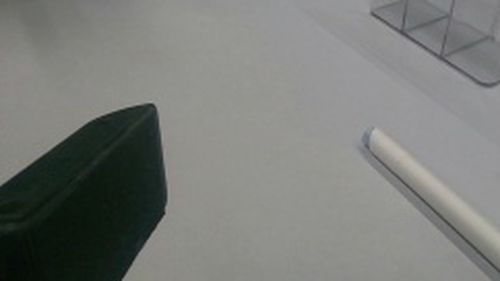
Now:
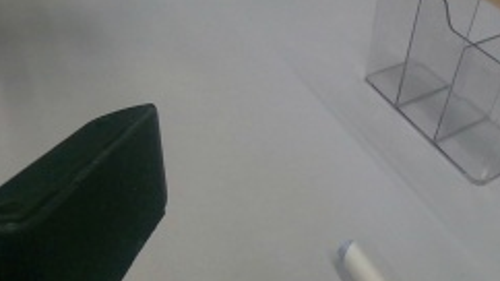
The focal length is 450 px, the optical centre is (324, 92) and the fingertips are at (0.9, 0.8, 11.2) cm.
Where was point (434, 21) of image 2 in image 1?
out of view
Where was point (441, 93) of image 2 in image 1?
[442, 21]
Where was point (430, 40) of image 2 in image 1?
out of view
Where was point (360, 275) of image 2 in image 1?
[385, 152]
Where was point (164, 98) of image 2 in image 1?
[182, 37]
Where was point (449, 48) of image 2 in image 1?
out of view
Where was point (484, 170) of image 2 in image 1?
[490, 75]
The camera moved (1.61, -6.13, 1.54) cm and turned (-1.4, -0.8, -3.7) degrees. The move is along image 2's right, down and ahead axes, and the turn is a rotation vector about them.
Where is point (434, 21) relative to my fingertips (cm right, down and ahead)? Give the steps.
Match in image 1: out of view, so can't triangulate
Estimated depth ~ 27.0 cm
Right of the camera = (x - centre x) * depth / focal length = (434 - 324) * 27.0 / 450 = 6.6 cm
Down from the camera = (y - centre y) * depth / focal length = (21 - 92) * 27.0 / 450 = -4.3 cm
From the fingertips = (right, down, depth) - fingertips = (6.6, -4.3, 27.0) - (0.9, 0.8, 11.2) = (5.7, -5.1, 15.8) cm
Between the fingers? no
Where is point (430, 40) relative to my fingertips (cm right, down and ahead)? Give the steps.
Match in image 1: out of view, so can't triangulate
Estimated depth ~ 27.8 cm
Right of the camera = (x - centre x) * depth / focal length = (430 - 324) * 27.8 / 450 = 6.5 cm
Down from the camera = (y - centre y) * depth / focal length = (40 - 92) * 27.8 / 450 = -3.2 cm
From the fingertips = (right, down, depth) - fingertips = (6.5, -3.2, 27.8) - (0.9, 0.8, 11.2) = (5.6, -4.0, 16.6) cm
Between the fingers? no
